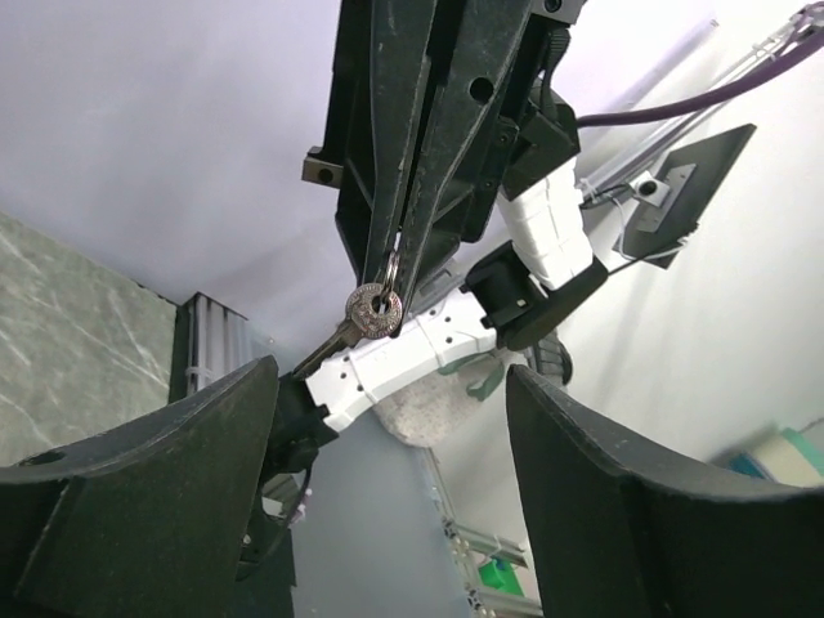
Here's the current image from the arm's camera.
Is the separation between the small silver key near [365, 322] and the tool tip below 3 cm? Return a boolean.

true

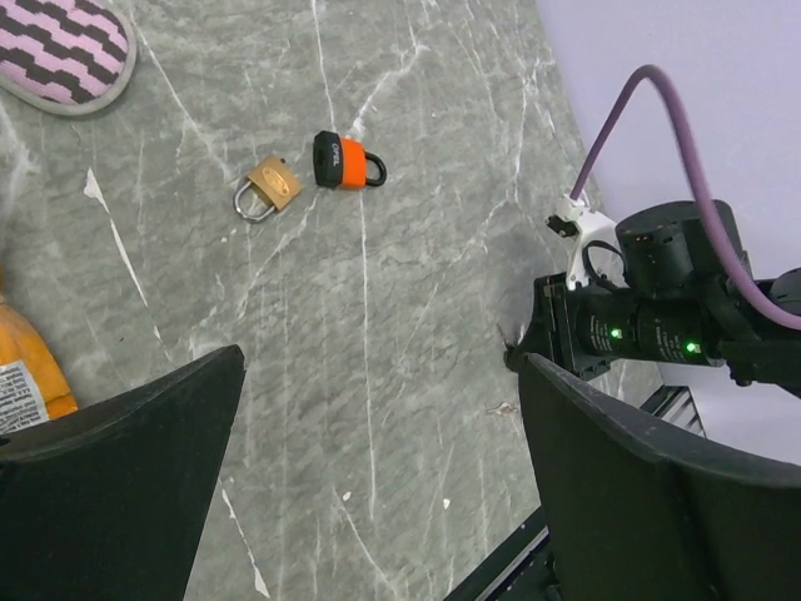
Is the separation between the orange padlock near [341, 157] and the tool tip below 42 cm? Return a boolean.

true

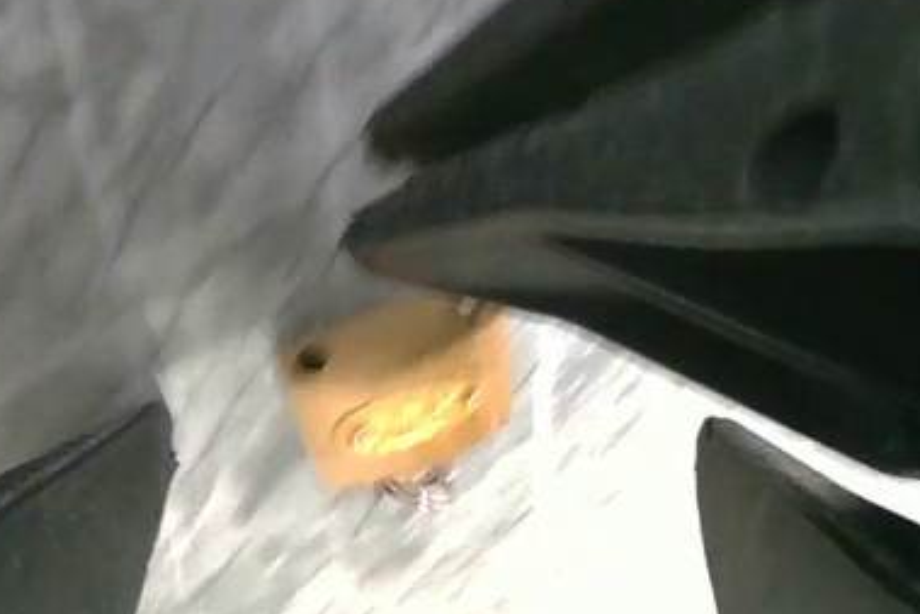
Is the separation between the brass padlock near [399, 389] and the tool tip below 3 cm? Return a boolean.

true

